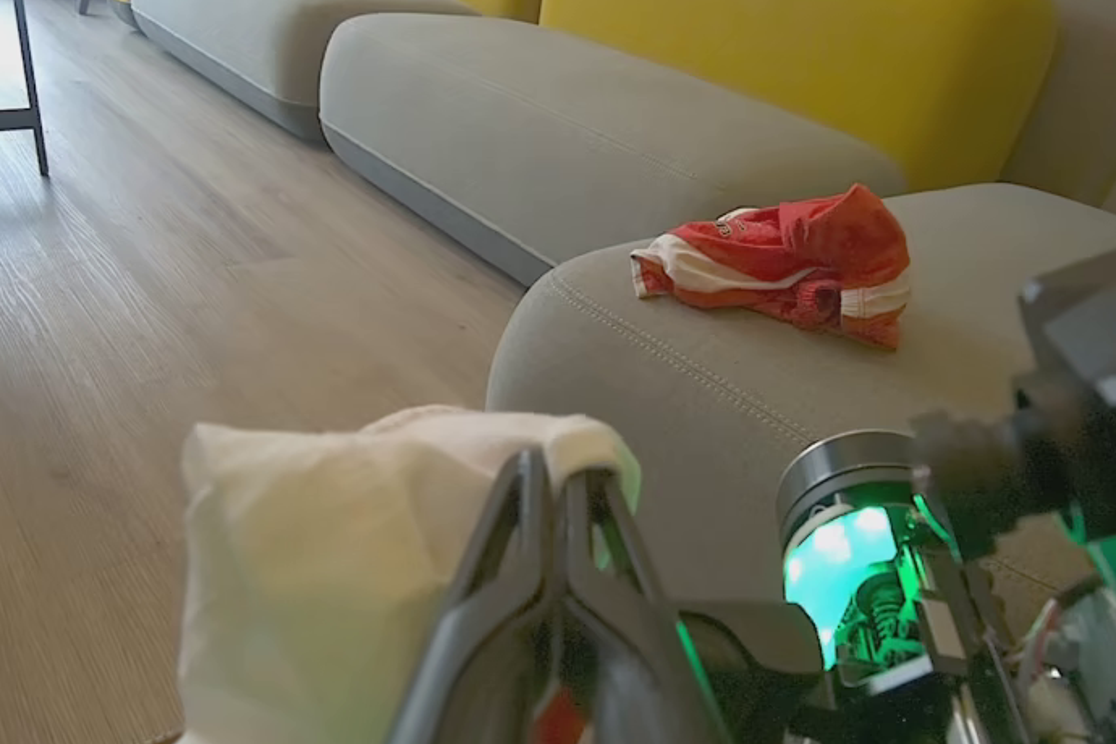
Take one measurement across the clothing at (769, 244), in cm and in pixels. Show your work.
Physical size ≈ 18.2 cm
Edge pixels: (682, 226), (906, 273)
Apparent size = √((906 − 682)² + (273 − 226)²) = 229 px
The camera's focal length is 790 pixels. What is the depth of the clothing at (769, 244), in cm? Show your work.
Depth = focal length × physical size / apparent size = 790 × 18.2 / 229 = 62.8 cm
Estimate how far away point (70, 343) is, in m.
1.07
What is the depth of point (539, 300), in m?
0.73
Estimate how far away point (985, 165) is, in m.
1.52
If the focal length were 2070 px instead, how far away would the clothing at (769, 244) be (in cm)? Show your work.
Depth = focal length × physical size / apparent size = 2070 × 18.2 / 229 = 164.5 cm
